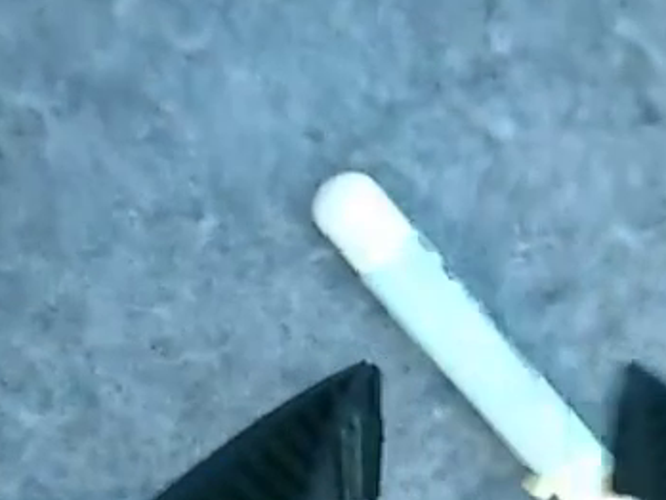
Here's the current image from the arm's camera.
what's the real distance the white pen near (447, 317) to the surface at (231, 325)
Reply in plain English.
3.9 centimeters
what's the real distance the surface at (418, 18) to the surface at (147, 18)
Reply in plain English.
4.3 centimeters
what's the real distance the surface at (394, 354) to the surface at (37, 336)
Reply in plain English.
6.4 centimeters
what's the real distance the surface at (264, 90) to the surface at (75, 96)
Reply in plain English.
3.1 centimeters
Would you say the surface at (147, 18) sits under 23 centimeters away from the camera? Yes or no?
Yes
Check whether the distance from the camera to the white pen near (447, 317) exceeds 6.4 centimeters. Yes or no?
Yes
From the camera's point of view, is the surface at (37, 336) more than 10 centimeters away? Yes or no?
Yes
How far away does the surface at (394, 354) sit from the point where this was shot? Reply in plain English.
Around 15.7 centimeters.
